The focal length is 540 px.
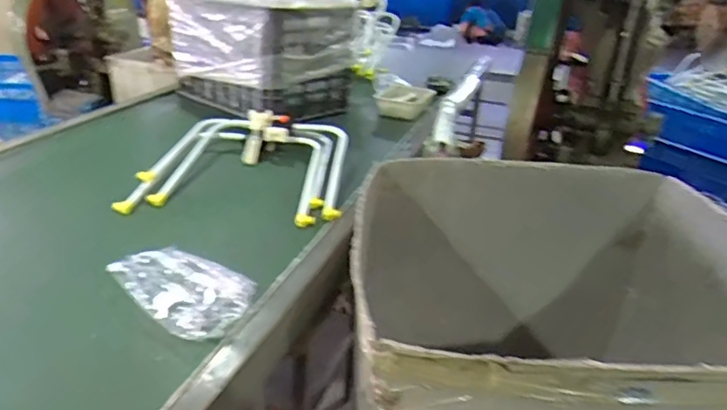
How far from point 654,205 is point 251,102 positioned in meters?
1.381

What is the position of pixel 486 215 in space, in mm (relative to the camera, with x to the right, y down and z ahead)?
(386, 31, 1696)

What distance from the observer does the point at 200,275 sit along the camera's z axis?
3.296 ft

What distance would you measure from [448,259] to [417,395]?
0.798 m

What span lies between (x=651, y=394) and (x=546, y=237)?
961mm

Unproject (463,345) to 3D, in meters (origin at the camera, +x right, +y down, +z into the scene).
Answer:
(0.327, 0.459, 1.780)

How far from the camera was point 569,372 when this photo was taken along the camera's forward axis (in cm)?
75.2

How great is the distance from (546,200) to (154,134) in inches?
56.67

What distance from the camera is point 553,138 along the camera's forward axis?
1.981m

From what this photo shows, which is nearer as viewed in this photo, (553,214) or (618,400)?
(618,400)

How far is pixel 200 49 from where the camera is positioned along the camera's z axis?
2.078 meters

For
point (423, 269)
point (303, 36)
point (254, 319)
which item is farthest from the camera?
point (303, 36)

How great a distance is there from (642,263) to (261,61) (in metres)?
1.385

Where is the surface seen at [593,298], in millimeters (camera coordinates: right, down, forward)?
(692, 282, 1636)

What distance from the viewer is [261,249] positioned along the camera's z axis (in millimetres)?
1647

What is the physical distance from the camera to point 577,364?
2.445 ft

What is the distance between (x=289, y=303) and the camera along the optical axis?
1.118 metres

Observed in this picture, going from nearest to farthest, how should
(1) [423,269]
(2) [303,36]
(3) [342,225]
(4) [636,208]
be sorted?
(3) [342,225], (4) [636,208], (1) [423,269], (2) [303,36]

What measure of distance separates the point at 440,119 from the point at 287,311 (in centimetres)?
156.1

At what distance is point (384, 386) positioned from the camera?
0.812m

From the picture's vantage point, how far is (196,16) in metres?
1.990

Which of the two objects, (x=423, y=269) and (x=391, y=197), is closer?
(x=391, y=197)

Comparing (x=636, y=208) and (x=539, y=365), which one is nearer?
(x=539, y=365)
